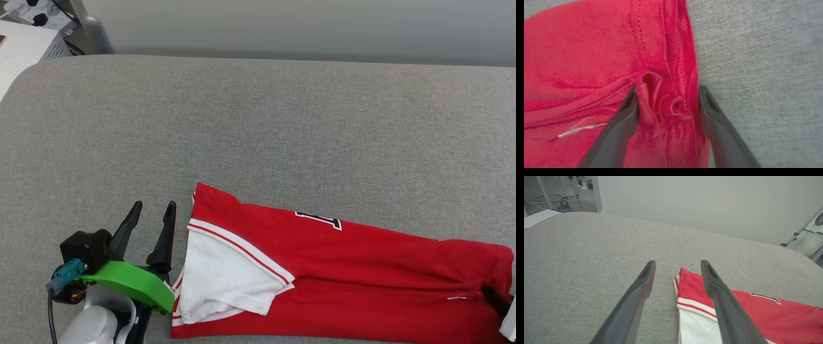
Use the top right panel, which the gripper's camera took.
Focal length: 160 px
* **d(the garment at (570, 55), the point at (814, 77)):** 150 mm.
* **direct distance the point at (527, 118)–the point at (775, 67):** 178 mm.
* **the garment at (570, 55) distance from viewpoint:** 107 mm.
